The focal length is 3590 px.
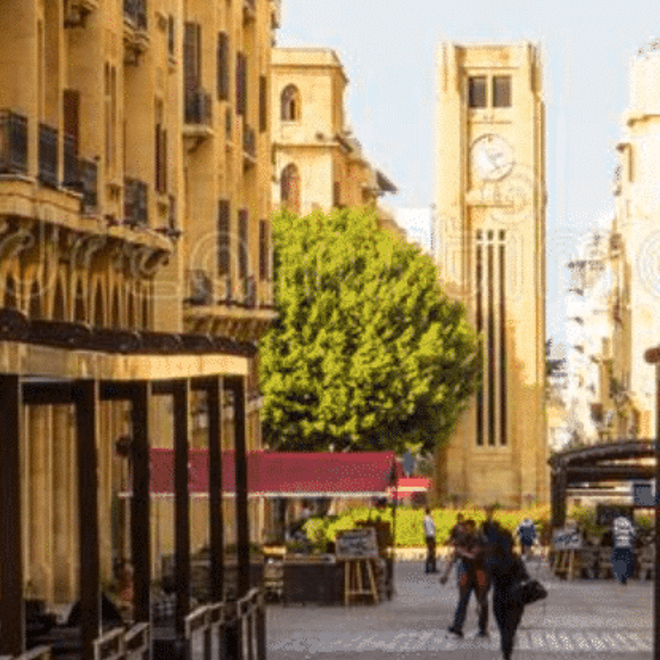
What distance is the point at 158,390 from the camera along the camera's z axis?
29694mm

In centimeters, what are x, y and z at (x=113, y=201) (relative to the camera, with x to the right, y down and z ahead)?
(-367, -218, 6091)

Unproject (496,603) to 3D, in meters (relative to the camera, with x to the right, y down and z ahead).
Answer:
(1.78, 2.91, 38.43)

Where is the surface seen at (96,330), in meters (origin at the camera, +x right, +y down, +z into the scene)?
(-1.59, 0.00, 24.41)

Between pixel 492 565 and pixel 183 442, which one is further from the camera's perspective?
pixel 492 565

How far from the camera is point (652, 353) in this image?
34.5 m

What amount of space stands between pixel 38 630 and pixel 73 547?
3126 cm

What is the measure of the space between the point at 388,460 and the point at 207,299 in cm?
1211

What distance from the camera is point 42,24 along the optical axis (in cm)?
5295

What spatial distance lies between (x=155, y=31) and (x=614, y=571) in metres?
14.7

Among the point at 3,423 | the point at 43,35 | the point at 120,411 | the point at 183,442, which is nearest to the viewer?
the point at 3,423

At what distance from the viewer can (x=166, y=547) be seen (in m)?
71.8

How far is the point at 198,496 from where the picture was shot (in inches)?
2557

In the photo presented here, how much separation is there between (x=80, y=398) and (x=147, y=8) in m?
42.9

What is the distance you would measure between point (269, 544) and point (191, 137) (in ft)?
33.9

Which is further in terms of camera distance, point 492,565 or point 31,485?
point 31,485

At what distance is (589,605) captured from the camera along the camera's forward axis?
195ft

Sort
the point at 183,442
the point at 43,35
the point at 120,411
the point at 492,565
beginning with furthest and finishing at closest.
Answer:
the point at 120,411 → the point at 43,35 → the point at 492,565 → the point at 183,442

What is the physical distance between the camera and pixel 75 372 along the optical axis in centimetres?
2262

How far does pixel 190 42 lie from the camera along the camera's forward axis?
7809cm

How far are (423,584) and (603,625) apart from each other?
21755 millimetres

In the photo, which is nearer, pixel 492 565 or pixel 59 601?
pixel 492 565

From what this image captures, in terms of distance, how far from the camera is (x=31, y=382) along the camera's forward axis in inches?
1021
